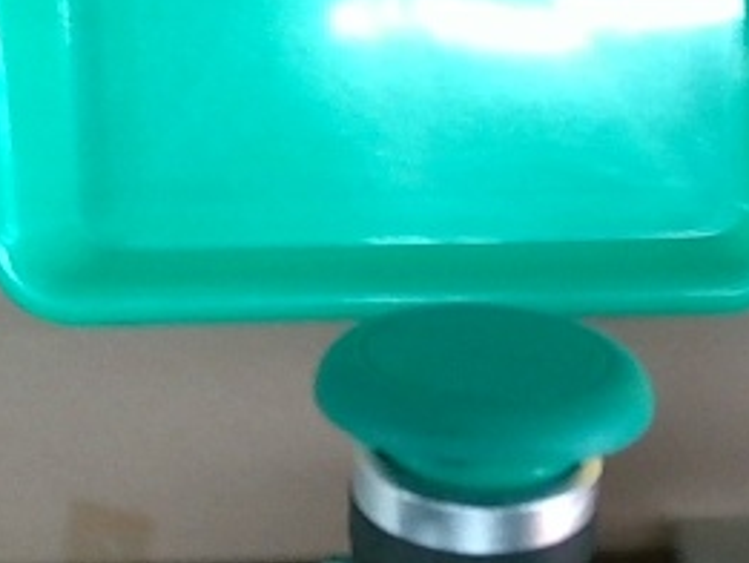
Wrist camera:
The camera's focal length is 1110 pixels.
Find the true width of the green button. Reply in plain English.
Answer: To fit around the green button, the fingers should spread 3.9 cm.
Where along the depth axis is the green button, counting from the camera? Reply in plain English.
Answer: The picture puts the green button at a depth of 12.7 cm.
